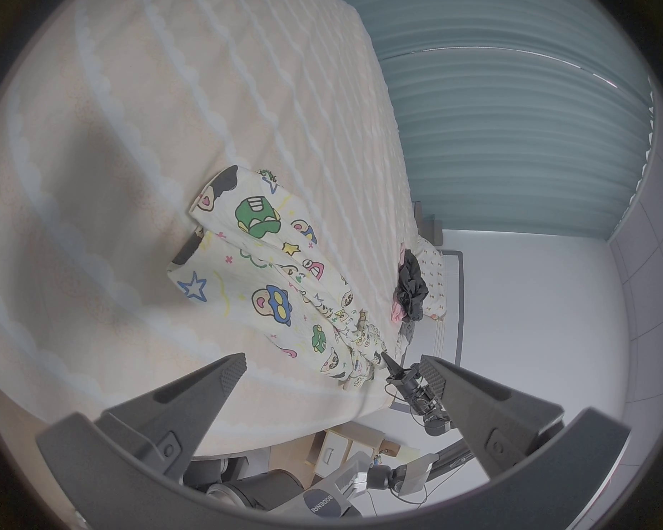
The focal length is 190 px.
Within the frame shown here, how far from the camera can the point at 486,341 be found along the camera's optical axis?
3.716ft

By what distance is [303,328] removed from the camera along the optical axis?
234 millimetres

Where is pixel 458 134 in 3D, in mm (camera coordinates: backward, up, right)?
(-989, 937, 906)

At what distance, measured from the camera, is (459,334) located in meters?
1.230

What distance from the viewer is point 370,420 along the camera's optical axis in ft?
3.979

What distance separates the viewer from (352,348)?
38.8cm

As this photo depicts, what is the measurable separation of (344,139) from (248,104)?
25.6cm

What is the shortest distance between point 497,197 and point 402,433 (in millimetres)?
2148

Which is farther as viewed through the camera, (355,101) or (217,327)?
(355,101)

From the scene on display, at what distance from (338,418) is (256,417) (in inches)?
12.96

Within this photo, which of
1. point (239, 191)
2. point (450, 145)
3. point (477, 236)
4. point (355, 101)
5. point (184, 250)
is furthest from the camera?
point (477, 236)

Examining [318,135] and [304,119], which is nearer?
[304,119]

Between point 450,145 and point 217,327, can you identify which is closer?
point 217,327

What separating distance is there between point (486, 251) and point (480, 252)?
2.58 inches

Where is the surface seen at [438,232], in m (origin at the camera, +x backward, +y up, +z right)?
(-1.808, 0.355, 1.146)

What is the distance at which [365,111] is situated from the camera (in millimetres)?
468

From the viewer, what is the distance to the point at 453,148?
3.598 feet

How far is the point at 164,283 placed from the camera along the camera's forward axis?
113 mm

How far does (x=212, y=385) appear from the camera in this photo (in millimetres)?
56

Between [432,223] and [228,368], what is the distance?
2165mm

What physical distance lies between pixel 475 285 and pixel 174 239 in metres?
1.910

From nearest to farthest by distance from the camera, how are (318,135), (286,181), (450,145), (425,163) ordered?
(286,181) < (318,135) < (450,145) < (425,163)

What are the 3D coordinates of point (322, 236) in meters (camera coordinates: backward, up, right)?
(-0.305, 0.047, -0.016)
